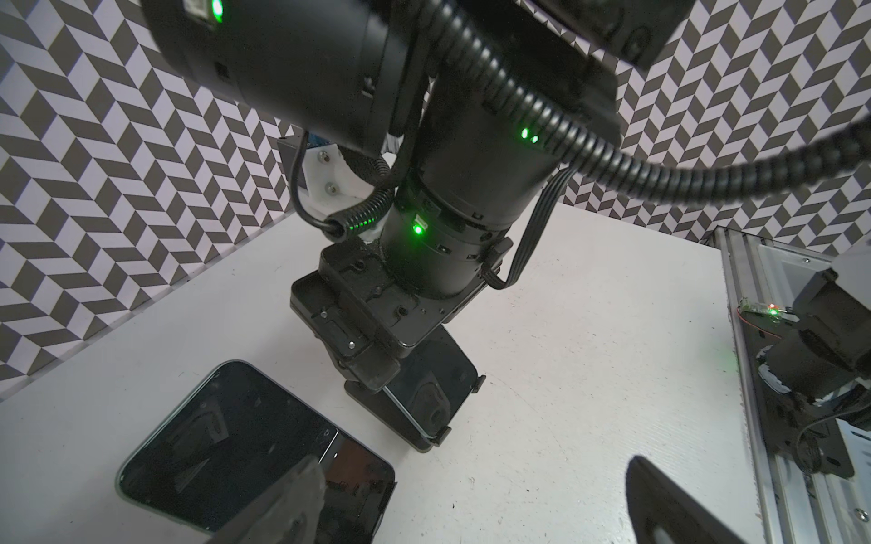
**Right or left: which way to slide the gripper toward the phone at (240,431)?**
Left.

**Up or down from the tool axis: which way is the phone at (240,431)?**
Down.

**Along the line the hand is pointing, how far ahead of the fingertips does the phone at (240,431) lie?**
Roughly 6.2 centimeters.

